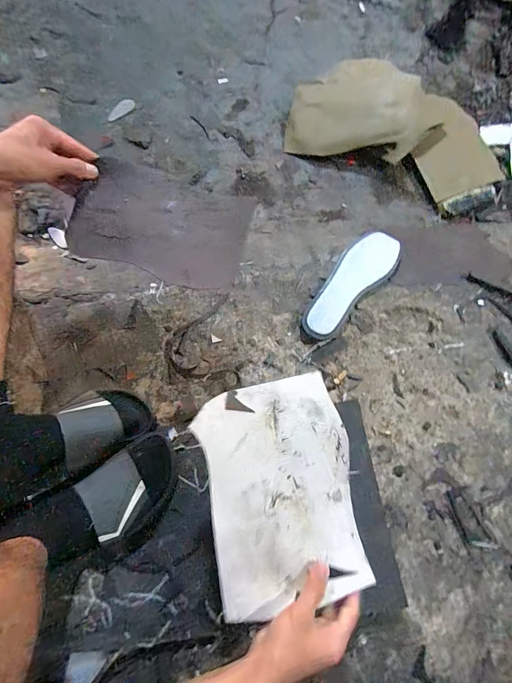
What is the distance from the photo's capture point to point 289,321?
0.611 meters

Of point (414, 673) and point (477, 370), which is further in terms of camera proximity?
point (477, 370)

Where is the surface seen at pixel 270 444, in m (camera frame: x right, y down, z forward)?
(0.018, 0.132, 0.431)

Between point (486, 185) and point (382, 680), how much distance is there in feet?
3.024

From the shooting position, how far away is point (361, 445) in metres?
0.556

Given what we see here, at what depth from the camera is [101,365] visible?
1.892ft

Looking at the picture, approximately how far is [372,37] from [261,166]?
1.538 feet

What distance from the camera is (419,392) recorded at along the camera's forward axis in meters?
0.585

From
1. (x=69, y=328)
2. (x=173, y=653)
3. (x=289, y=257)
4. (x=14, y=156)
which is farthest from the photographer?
(x=289, y=257)

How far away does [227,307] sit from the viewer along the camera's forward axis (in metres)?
0.621

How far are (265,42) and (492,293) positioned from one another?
820 millimetres

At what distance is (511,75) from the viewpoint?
869mm

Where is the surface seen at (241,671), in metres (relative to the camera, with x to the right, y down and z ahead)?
(-0.015, 0.342, 0.338)

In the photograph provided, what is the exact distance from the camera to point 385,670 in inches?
17.78

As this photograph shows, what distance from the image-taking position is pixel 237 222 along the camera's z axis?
74.0 centimetres

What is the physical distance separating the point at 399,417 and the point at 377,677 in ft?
1.183

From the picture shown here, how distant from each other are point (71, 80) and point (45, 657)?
1.126 m

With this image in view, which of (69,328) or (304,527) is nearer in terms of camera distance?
(304,527)

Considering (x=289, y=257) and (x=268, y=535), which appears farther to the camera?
(x=289, y=257)

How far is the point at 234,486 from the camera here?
1.365 feet

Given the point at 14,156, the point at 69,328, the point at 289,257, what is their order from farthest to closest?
the point at 289,257 > the point at 69,328 > the point at 14,156

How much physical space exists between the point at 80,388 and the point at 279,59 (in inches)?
36.24

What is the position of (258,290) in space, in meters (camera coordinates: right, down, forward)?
(0.003, -0.093, 0.636)
